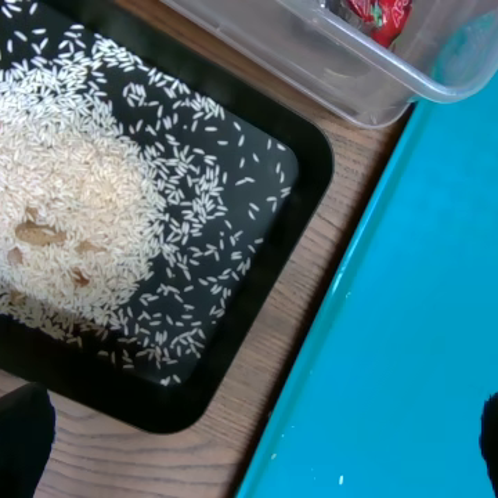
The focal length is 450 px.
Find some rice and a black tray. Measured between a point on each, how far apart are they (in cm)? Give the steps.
Rice: pixel (47, 208), depth ≈ 25.1 cm
Black tray: pixel (188, 397), depth ≈ 26.8 cm
Gap in the image plane ≈ 13.5 cm
Depth gap = 26.8 − 25.1 = 1.7 cm
Straight-line distance = √(gap in the image plane² + depth gap²) = √(13.5² + 1.7²) = 13.6 cm
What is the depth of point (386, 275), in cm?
28.7
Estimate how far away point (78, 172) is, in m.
0.25
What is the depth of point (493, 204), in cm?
29.0
